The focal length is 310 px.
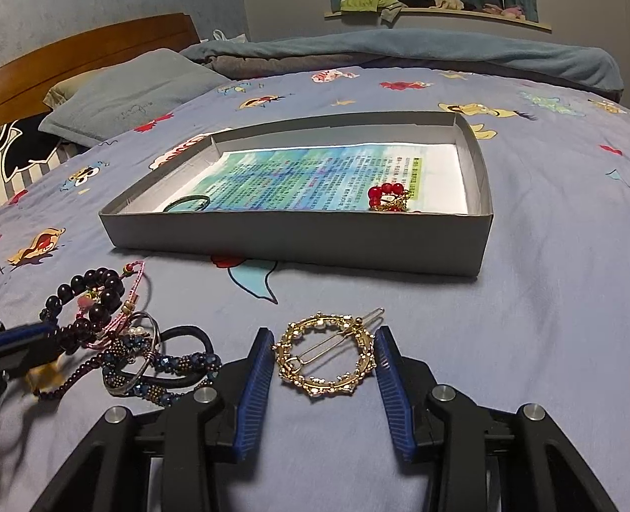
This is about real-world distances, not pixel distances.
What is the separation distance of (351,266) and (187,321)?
9.0 centimetres

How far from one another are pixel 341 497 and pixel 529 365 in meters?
0.084

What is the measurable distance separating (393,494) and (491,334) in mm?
74

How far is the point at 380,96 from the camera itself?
52.0cm

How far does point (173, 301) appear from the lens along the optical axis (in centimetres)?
16.3

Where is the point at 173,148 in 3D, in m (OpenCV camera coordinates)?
(-0.239, -0.182, 0.459)

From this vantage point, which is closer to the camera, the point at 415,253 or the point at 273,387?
the point at 273,387

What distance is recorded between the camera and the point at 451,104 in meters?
0.430

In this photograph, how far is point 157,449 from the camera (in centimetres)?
6.3

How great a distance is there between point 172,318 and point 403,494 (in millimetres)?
139

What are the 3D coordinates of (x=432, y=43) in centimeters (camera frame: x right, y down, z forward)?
(40.0, -74.2, 82.1)

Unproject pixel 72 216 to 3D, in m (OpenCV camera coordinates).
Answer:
(-0.348, -0.059, 0.337)

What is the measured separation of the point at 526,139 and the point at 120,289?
418 millimetres

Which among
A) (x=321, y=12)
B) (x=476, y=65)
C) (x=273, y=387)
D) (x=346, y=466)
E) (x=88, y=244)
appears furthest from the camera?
(x=321, y=12)

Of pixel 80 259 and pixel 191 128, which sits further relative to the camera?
pixel 191 128

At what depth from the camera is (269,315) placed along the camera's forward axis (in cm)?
14.2

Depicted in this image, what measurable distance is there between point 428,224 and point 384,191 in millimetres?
72

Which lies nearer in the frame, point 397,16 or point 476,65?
point 476,65

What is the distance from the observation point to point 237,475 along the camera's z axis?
8.3 centimetres

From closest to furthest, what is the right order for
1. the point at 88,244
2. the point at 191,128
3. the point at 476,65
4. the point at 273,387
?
the point at 273,387 → the point at 88,244 → the point at 191,128 → the point at 476,65

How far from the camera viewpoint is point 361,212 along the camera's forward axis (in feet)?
0.438

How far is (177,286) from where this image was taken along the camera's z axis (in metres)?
0.174

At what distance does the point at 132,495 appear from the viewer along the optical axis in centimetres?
4.6
